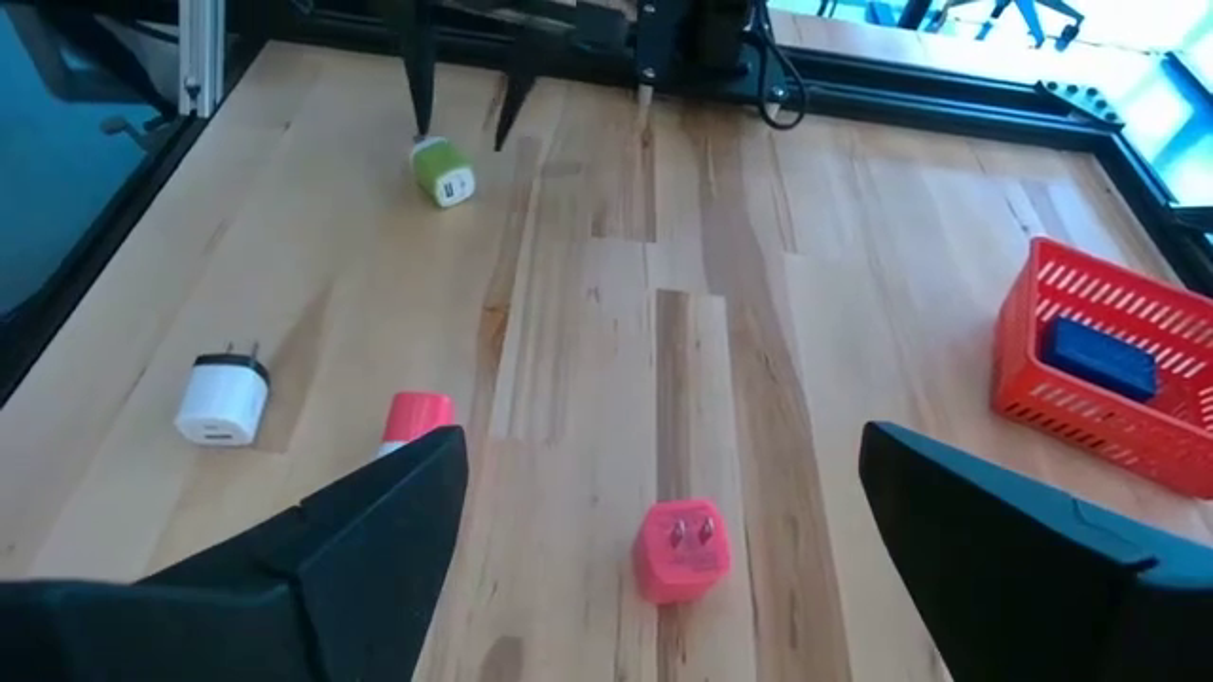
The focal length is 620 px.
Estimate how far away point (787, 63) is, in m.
0.52
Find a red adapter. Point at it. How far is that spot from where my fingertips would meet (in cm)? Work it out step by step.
Where the fingertips would meet: at (678, 446), depth ≈ 10.9 cm
Red adapter: at (679, 550), depth ≈ 25.4 cm
Forward = object depth - fingertip depth = 25.4 - 10.9 = 14.5 cm
Right of the fingertips ≈ 1.5 cm
Down from the fingertips ≈ 6.8 cm
Total distance = √(forward² + right² + down²) = √(14.5² + 1.5² + 6.8²) = 16.1 cm
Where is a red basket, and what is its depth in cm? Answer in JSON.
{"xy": [1151, 434], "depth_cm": 32.3}
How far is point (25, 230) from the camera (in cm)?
34.7
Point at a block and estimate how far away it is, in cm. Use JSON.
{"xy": [1085, 351], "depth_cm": 38.1}
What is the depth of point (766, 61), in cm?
51.2
